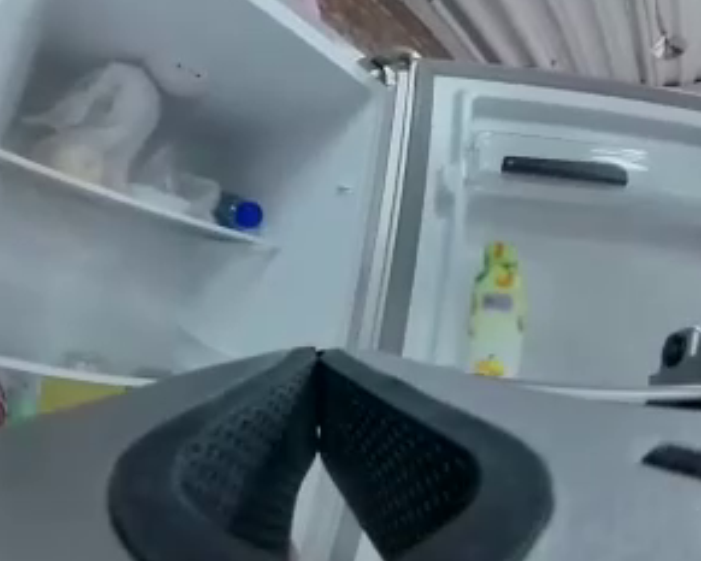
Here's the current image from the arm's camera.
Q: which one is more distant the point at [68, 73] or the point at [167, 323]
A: The point at [167, 323]
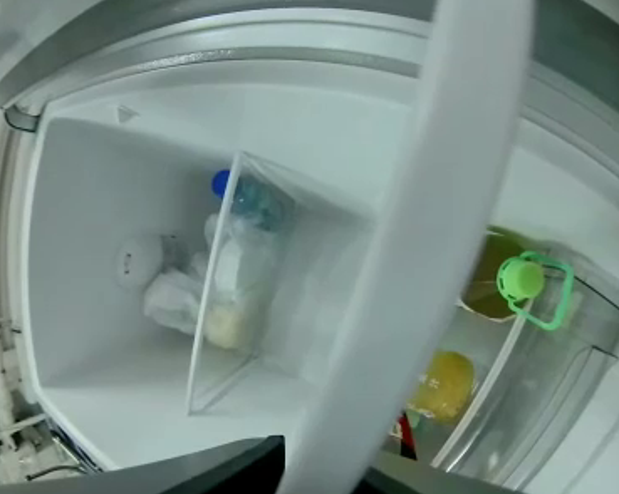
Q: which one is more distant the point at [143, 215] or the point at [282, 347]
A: The point at [282, 347]
